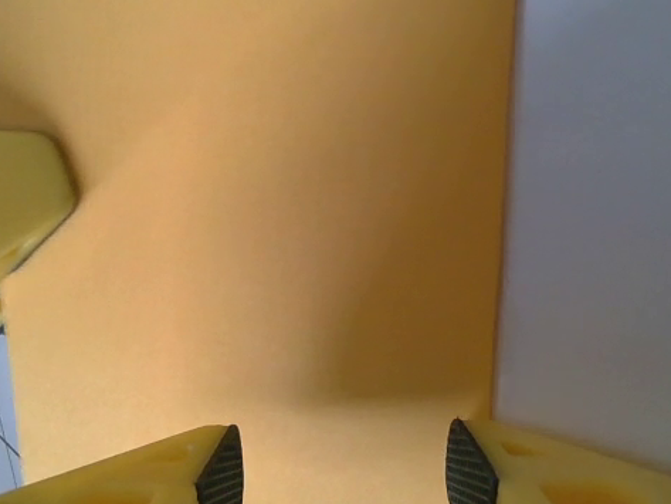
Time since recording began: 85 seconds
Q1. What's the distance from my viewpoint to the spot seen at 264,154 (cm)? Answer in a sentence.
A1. The spot seen at 264,154 has a depth from the camera of 10.0 cm.

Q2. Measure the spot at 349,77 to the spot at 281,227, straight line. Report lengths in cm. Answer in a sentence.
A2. The estimated distance from the spot at 281,227 to the spot at 349,77 is 2.9 cm.

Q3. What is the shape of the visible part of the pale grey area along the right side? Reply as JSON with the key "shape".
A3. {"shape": "roughly rectangular"}

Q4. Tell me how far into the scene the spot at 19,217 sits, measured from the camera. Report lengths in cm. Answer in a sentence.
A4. The camera sees the spot at 19,217 at a depth of 10.0 cm.

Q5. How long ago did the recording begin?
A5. 85 seconds

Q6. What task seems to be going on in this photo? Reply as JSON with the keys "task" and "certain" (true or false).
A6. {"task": "holding an open, empty gripper near a plain tan-orange surface", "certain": false}

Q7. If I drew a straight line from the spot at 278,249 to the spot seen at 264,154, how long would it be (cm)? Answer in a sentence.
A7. The direct distance between the spot at 278,249 and the spot seen at 264,154 works out to 1.7 cm.

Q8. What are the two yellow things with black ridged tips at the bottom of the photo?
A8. Gripper fingers

